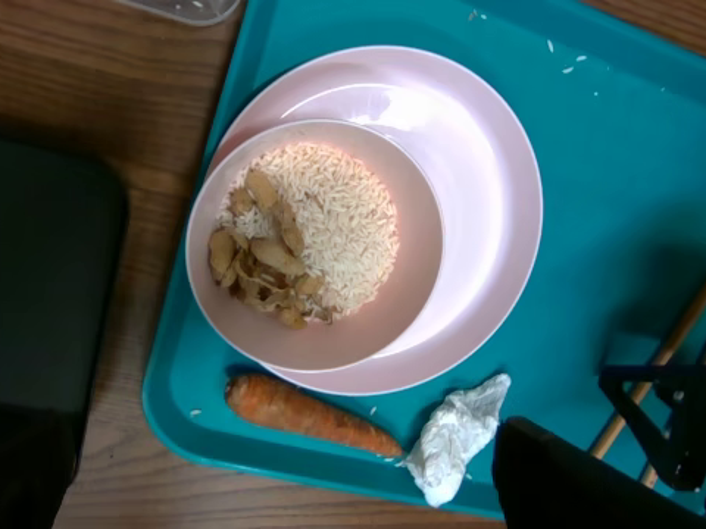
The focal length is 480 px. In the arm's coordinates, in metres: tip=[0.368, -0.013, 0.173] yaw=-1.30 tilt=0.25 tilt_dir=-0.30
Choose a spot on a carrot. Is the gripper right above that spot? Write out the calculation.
Carrot: at (265, 401)
Spot straight below the gripper: (244, 262)
Error right in the image ≈ 0.011 m
Error up in the image ≈ -0.082 m
Image right, in the arm's axes = (cos(yaw), sin(yaw)) = (cos(-1.30), sin(-1.30)) = (0.267, -0.964)
Image up, in the arm's axes = (-sin(yaw), cos(yaw)) = (0.964, 0.267)
Move = error right · image right + error up · image up = 0.011 · (0.267, -0.964) + (-0.082) · (0.964, 0.267) = (-0.076, -0.032) m
Goal = tip + move = (0.368, -0.013) + (-0.076, -0.032) = (0.292, -0.045) m
Length of the move = √((-0.076)² + (-0.032)²) = 0.082 m
Lined up (within 0.02 m)? 0.082 ≥ 0.02, so no
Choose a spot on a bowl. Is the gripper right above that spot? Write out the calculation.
Bowl: at (321, 347)
Spot straight below the gripper: (244, 262)
Error right in the image ≈ 0.039 m
Error up in the image ≈ -0.046 m
Image right, in the arm's axes = (cos(yaw), sin(yaw)) = (cos(-1.30), sin(-1.30)) = (0.267, -0.964)
Image up, in the arm's axes = (-sin(yaw), cos(yaw)) = (0.964, 0.267)
Move = error right · image right + error up · image up = 0.039 · (0.267, -0.964) + (-0.046) · (0.964, 0.267) = (-0.034, -0.050) m
Goal = tip + move = (0.368, -0.013) + (-0.034, -0.050) = (0.334, -0.063) m
Length of the move = √((-0.034)² + (-0.050)²) = 0.060 m
Lined up (within 0.02 m)? 0.060 ≥ 0.02, so no
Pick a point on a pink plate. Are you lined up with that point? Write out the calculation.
Pink plate: at (393, 88)
Spot straight below the gripper: (244, 262)
Error right in the image ≈ 0.079 m
Error up in the image ≈ 0.085 m
Image right, in the arm's axes = (cos(yaw), sin(yaw)) = (cos(-1.30), sin(-1.30)) = (0.267, -0.964)
Image up, in the arm's axes = (-sin(yaw), cos(yaw)) = (0.964, 0.267)
Move = error right · image right + error up · image up = 0.079 · (0.267, -0.964) + 0.085 · (0.964, 0.267) = (0.103, -0.053) m
Goal = tip + move = (0.368, -0.013) + (0.103, -0.053) = (0.471, -0.066) m
Length of the move = √(0.103² + (-0.053)²) = 0.116 m
Lined up (within 0.02 m)? 0.116 ≥ 0.02, so no
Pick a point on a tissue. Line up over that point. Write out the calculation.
Tissue: at (458, 431)
Spot straight below the gripper: (244, 262)
Error right in the image ≈ 0.131 m
Error up in the image ≈ -0.115 m
Image right, in the arm's axes = (cos(yaw), sin(yaw)) = (cos(-1.30), sin(-1.30)) = (0.267, -0.964)
Image up, in the arm's axes = (-sin(yaw), cos(yaw)) = (0.964, 0.267)
Move = error right · image right + error up · image up = 0.131 · (0.267, -0.964) + (-0.115) · (0.964, 0.267) = (-0.076, -0.157) m
Goal = tip + move = (0.368, -0.013) + (-0.076, -0.157) = (0.292, -0.170) m
Length of the move = √((-0.076)² + (-0.157)²) = 0.174 m
Lined up to begin with (within 0.02 m)? 0.174 ≥ 0.02, so no
